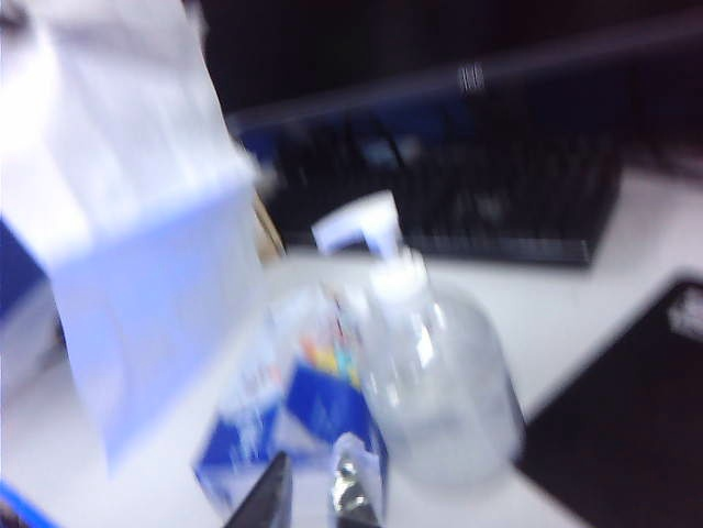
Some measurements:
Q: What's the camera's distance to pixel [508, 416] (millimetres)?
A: 277
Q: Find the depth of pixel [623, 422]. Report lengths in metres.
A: 0.286
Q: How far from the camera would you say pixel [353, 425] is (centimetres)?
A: 27.9
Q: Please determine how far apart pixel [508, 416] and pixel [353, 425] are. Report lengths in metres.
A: 0.086
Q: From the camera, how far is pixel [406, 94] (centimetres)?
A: 49.3
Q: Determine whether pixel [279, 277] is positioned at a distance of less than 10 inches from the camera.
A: No.
